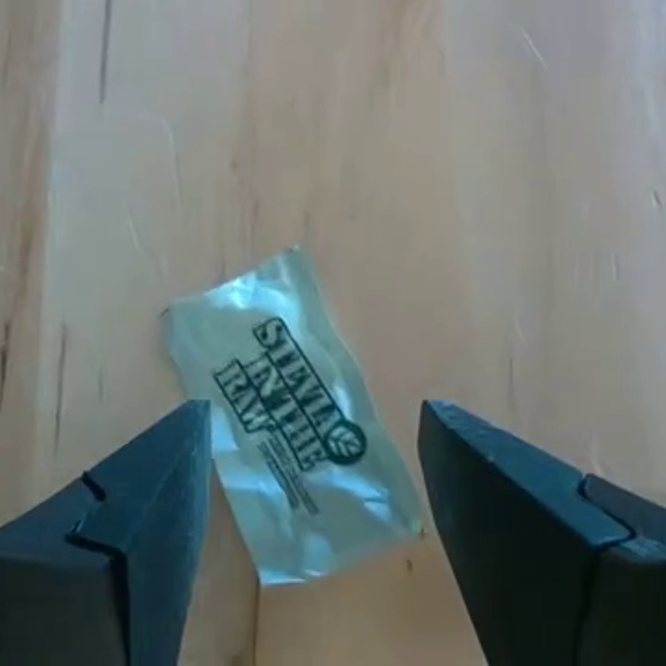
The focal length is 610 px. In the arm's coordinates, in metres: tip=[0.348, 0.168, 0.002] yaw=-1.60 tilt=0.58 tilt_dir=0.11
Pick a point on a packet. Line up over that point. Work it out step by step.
Packet: at (322, 500)
Going straight down, the gripper lands at: (331, 434)
Error right in the image: about -0.003 m
Error up in the image: about -0.012 m
Image right, in the arm's axes = (cos(yaw), sin(yaw)) = (cos(-1.60), sin(-1.60)) = (-0.029, -1.000)
Image up, in the arm's axes = (-sin(yaw), cos(yaw)) = (1.000, -0.029)
Move = error right * image right + error up * image up = -0.003 * (-0.029, -1.000) + (-0.012) * (1.000, -0.029) = (-0.012, 0.003) m
Target = tip + move = (0.348, 0.168) + (-0.012, 0.003) = (0.336, 0.171) m
Distance to move = sqrt((-0.012)^2 + 0.003^2) = 0.012 m
Lined up before moving (within 0.02 m)? 0.012 < 0.02, so yes
